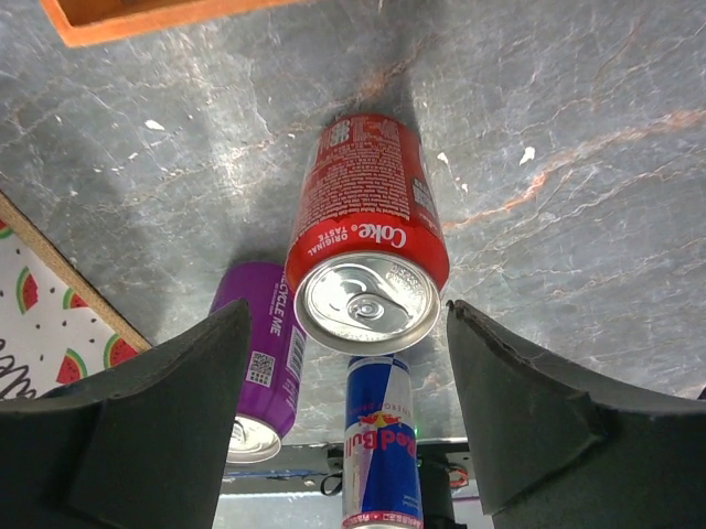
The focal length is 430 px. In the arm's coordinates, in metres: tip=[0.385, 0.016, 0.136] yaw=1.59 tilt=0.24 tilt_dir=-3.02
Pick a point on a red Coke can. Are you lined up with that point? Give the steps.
Red Coke can: at (366, 269)
Going straight down, the gripper lands at: (348, 297)
Gap right in the picture ≈ 0.006 m
Gap up in the picture ≈ 0.012 m
Picture right, in the arm's axes = (cos(yaw), sin(yaw)) = (cos(1.59), sin(1.59)) = (-0.019, 1.000)
Picture up, in the arm's axes = (-sin(yaw), cos(yaw)) = (-1.000, -0.019)
Move = gap right × picture right + gap up × picture up = 0.006 × (-0.019, 1.000) + 0.012 × (-1.000, -0.019) = (-0.012, 0.006) m
Goal = tip + move = (0.385, 0.016) + (-0.012, 0.006) = (0.373, 0.022) m
Length of the move = √((-0.012)² + 0.006²) = 0.013 m
Lined up (within 0.02 m)? 0.013 < 0.02, so yes
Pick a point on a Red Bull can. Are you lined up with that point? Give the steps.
Red Bull can: at (381, 474)
Going straight down, the gripper lands at: (348, 297)
Gap right in the picture ≈ 0.021 m
Gap up in the picture ≈ -0.174 m
Picture right, in the arm's axes = (cos(yaw), sin(yaw)) = (cos(1.59), sin(1.59)) = (-0.019, 1.000)
Picture up, in the arm's axes = (-sin(yaw), cos(yaw)) = (-1.000, -0.019)
Move = gap right × picture right + gap up × picture up = 0.021 × (-0.019, 1.000) + (-0.174) × (-1.000, -0.019) = (0.174, 0.024) m
Goal = tip + move = (0.385, 0.016) + (0.174, 0.024) = (0.559, 0.040) m
Length of the move = √(0.174² + 0.024²) = 0.176 m
Lined up (within 0.02 m)? 0.176 ≥ 0.02, so no
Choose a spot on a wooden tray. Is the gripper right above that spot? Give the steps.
Wooden tray: at (84, 22)
Going straight down, the gripper lands at: (348, 297)
Gap right in the picture ≈ -0.103 m
Gap up in the picture ≈ 0.078 m
Picture right, in the arm's axes = (cos(yaw), sin(yaw)) = (cos(1.59), sin(1.59)) = (-0.019, 1.000)
Picture up, in the arm's axes = (-sin(yaw), cos(yaw)) = (-1.000, -0.019)
Move = gap right × picture right + gap up × picture up = -0.103 × (-0.019, 1.000) + 0.078 × (-1.000, -0.019) = (-0.076, -0.104) m
Goal = tip + move = (0.385, 0.016) + (-0.076, -0.104) = (0.309, -0.088) m
Length of the move = √((-0.076)² + (-0.104)²) = 0.129 m
Lined up (within 0.02 m)? 0.129 ≥ 0.02, so no
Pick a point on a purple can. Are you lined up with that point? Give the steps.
Purple can: at (266, 416)
Going straight down, the gripper lands at: (348, 297)
Gap right in the picture ≈ -0.042 m
Gap up in the picture ≈ -0.090 m
Picture right, in the arm's axes = (cos(yaw), sin(yaw)) = (cos(1.59), sin(1.59)) = (-0.019, 1.000)
Picture up, in the arm's axes = (-sin(yaw), cos(yaw)) = (-1.000, -0.019)
Move = gap right × picture right + gap up × picture up = -0.042 × (-0.019, 1.000) + (-0.090) × (-1.000, -0.019) = (0.091, -0.040) m
Goal = tip + move = (0.385, 0.016) + (0.091, -0.040) = (0.476, -0.024) m
Length of the move = √(0.091² + (-0.040)²) = 0.099 m
Lined up (within 0.02 m)? 0.099 ≥ 0.02, so no
